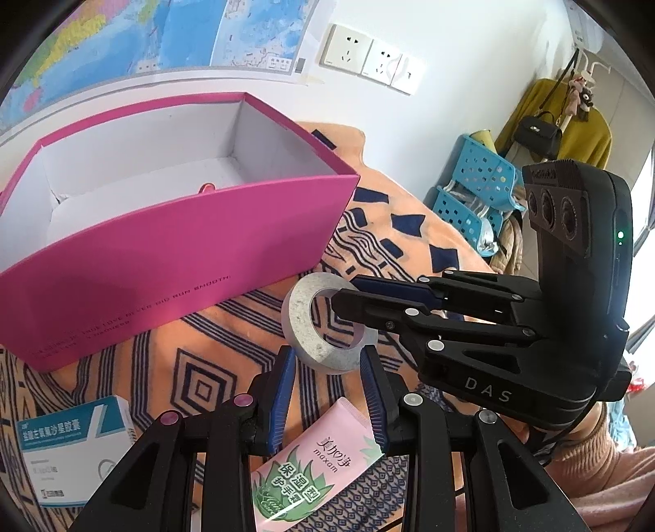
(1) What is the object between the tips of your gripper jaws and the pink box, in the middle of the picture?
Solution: A roll of whitish tape
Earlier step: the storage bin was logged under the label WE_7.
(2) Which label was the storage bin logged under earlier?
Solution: The storage bin was logged under the label WE_7.
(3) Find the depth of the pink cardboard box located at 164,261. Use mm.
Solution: Roughly 120mm.
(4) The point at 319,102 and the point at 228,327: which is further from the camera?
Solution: The point at 319,102.
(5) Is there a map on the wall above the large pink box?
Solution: Yes, a map is on the wall above the box.
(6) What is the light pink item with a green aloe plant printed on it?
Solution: An aloe-labelled tube or package
